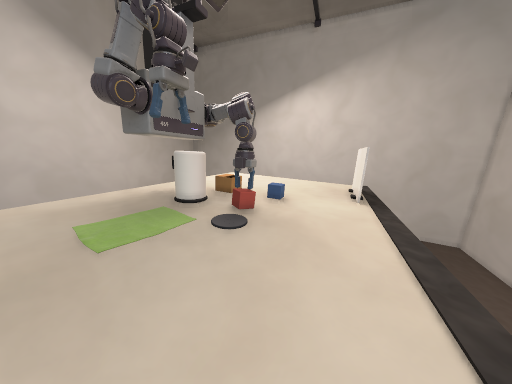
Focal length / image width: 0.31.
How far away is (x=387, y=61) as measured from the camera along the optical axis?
1.975 m

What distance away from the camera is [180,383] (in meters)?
0.152

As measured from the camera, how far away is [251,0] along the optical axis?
191.7 cm

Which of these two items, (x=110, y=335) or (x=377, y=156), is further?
(x=377, y=156)

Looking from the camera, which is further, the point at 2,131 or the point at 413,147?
the point at 413,147

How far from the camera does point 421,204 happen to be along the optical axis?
208.4 centimetres

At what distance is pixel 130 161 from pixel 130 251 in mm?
2458

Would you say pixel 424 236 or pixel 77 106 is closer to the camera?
pixel 77 106

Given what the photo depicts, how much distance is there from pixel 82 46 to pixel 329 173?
9.841 ft

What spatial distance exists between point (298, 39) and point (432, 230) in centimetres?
282.4

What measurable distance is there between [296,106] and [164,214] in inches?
94.99

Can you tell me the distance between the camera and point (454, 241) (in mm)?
2025

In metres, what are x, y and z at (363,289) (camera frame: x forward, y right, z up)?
(0.270, 0.161, -0.146)

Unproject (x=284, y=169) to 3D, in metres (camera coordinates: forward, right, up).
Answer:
(2.663, 0.422, 0.333)

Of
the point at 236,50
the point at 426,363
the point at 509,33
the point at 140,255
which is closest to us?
the point at 426,363

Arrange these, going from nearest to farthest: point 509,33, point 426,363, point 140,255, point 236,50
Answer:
point 426,363 → point 140,255 → point 509,33 → point 236,50

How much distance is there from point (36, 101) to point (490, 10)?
13.418ft

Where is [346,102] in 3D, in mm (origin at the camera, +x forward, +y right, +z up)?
(2198, 1105, 1093)

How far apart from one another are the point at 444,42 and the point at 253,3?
1980mm

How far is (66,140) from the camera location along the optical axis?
174.2cm

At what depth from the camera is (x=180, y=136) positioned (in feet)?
2.477

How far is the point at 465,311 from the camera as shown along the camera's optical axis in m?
0.233

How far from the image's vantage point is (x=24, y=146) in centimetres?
151.4
